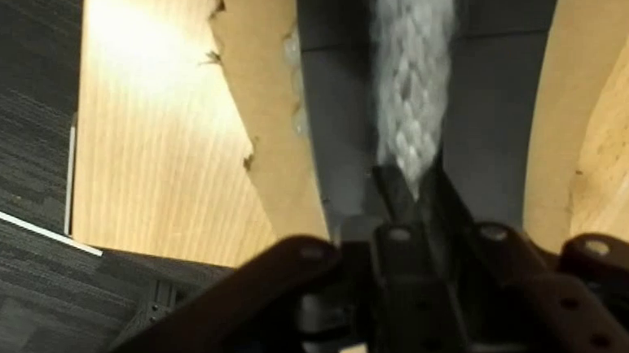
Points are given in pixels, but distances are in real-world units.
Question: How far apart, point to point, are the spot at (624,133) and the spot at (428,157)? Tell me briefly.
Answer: Looks like 16.1 centimeters.

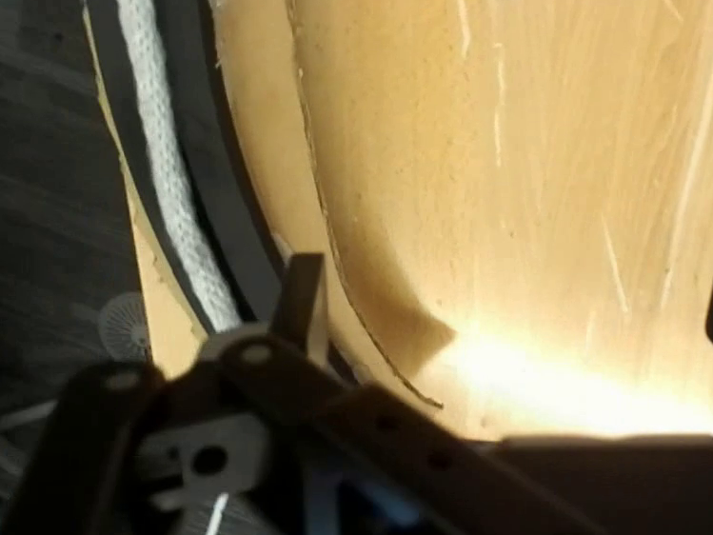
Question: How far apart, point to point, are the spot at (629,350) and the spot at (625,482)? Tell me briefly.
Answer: Looks like 42.9 centimeters.

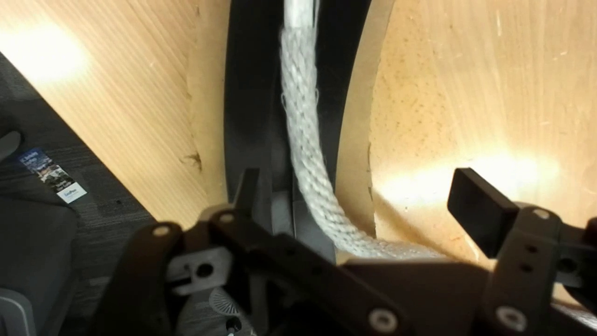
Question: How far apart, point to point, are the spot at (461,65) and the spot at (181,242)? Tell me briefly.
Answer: Looks like 20.9 centimeters.

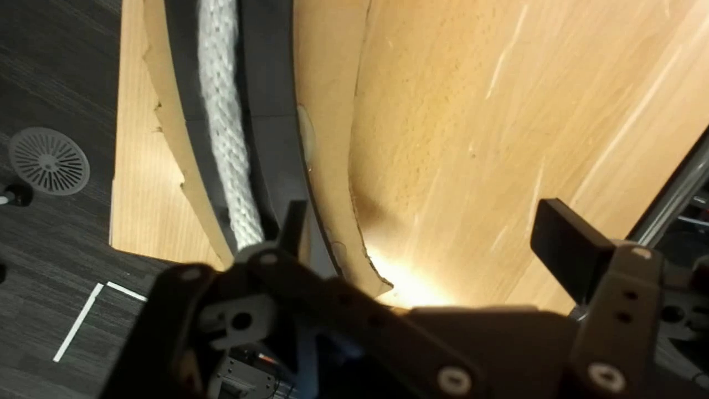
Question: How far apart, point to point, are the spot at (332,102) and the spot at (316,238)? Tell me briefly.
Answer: Looks like 9.2 centimeters.

